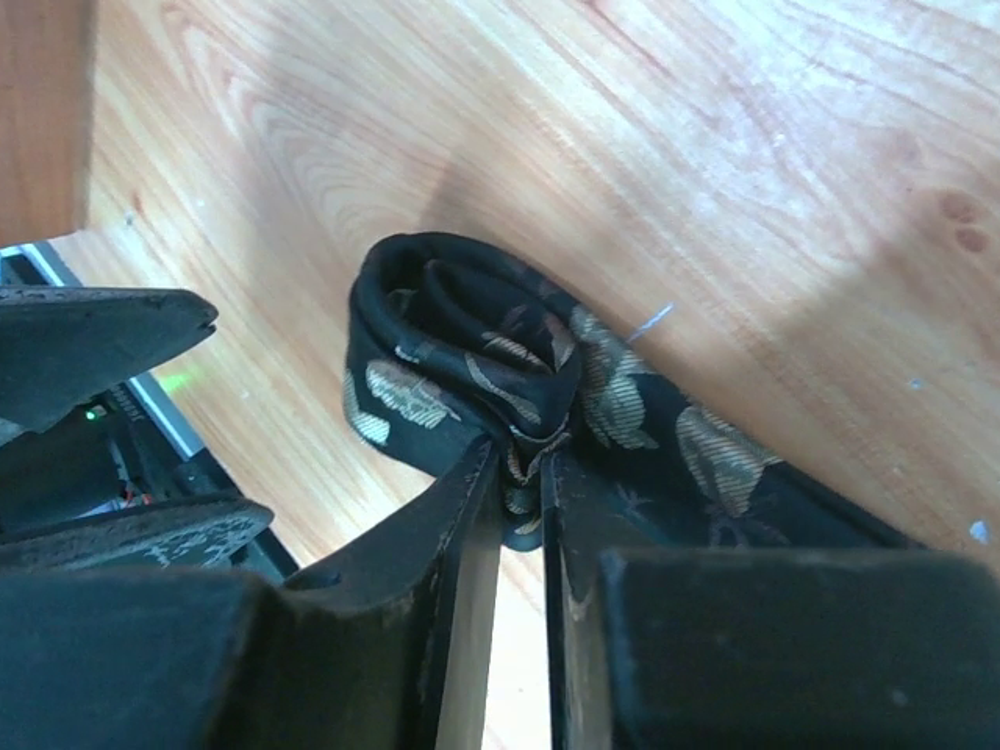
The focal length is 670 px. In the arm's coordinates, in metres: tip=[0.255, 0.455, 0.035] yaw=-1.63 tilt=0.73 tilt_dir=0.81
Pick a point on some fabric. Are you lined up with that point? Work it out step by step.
Fabric: at (483, 355)
Spot straight below the gripper: (565, 420)
Offset right in the picture ≈ -0.004 m
Offset up in the picture ≈ 0.024 m
Picture right, in the arm's axes = (cos(yaw), sin(yaw)) = (cos(-1.63), sin(-1.63)) = (-0.059, -0.998)
Picture up, in the arm's axes = (-sin(yaw), cos(yaw)) = (0.998, -0.059)
Move = offset right × picture right + offset up × picture up = -0.004 × (-0.059, -0.998) + 0.024 × (0.998, -0.059) = (0.024, 0.003) m
Goal = tip + move = (0.255, 0.455) + (0.024, 0.003) = (0.279, 0.458) m
Distance to move = √(0.024² + 0.003²) = 0.024 m
Lined up (within 0.02 m)? 0.024 ≥ 0.02, so no
